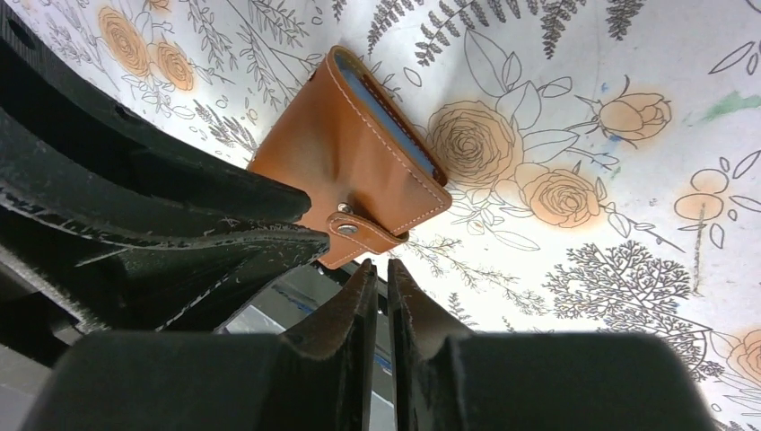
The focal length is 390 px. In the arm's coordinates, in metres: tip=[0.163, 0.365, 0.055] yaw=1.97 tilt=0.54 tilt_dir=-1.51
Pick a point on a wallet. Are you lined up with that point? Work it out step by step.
Wallet: pixel (342, 148)
Going straight down, the gripper lands at: (421, 216)
Error right in the image ≈ -0.037 m
Error up in the image ≈ 0.026 m
Image right, in the arm's axes = (cos(yaw), sin(yaw)) = (cos(1.97), sin(1.97)) = (-0.389, 0.921)
Image up, in the arm's axes = (-sin(yaw), cos(yaw)) = (-0.921, -0.389)
Move = error right × image right + error up × image up = -0.037 × (-0.389, 0.921) + 0.026 × (-0.921, -0.389) = (-0.010, -0.044) m
Target = tip + move = (0.163, 0.365) + (-0.010, -0.044) = (0.153, 0.321) m
Distance to move = √((-0.010)² + (-0.044)²) = 0.045 m
Lined up (within 0.02 m)? 0.045 ≥ 0.02, so no
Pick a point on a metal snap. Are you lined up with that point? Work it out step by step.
Metal snap: pixel (347, 229)
Going straight down, the gripper lands at: (421, 216)
Error right in the image ≈ -0.035 m
Error up in the image ≈ -0.016 m
Image right, in the arm's axes = (cos(yaw), sin(yaw)) = (cos(1.97), sin(1.97)) = (-0.389, 0.921)
Image up, in the arm's axes = (-sin(yaw), cos(yaw)) = (-0.921, -0.389)
Move = error right × image right + error up × image up = -0.035 × (-0.389, 0.921) + (-0.016) × (-0.921, -0.389) = (0.028, -0.026) m
Target = tip + move = (0.163, 0.365) + (0.028, -0.026) = (0.191, 0.339) m
Distance to move = √(0.028² + (-0.026)²) = 0.038 m
Lined up (within 0.02 m)? 0.038 ≥ 0.02, so no
